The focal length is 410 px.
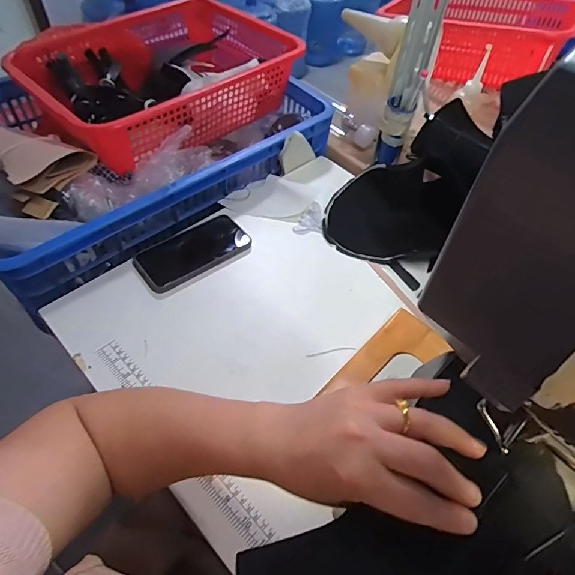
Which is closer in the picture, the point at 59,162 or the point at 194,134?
the point at 59,162

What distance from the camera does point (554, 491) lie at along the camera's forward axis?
0.250 metres

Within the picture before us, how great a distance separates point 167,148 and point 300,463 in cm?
51.0

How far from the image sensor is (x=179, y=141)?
2.091 ft

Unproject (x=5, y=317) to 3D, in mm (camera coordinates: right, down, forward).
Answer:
(-924, 99, 1349)

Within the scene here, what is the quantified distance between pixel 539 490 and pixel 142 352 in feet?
1.331

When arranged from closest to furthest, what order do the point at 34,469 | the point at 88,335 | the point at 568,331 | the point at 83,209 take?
the point at 568,331, the point at 34,469, the point at 88,335, the point at 83,209

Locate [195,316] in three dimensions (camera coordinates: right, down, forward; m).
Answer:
(-0.116, 0.036, 0.522)

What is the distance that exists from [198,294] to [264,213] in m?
0.184

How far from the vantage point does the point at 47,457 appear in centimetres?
29.7

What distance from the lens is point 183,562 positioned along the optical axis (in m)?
0.455

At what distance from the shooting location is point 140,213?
22.23 inches

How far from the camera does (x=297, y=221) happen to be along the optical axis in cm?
64.1

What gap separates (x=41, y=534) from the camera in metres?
0.253

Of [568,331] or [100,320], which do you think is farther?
[100,320]

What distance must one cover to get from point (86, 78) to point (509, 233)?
33.52 inches

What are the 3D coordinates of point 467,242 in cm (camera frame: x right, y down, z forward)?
(6.0, -1.5, 13.8)

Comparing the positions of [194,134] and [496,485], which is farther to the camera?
[194,134]

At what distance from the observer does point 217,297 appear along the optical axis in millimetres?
544

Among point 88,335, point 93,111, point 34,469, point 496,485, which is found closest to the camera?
point 496,485

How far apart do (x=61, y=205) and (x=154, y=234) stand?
0.425ft

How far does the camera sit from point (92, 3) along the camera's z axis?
185.1 centimetres

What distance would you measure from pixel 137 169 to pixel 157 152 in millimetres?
39
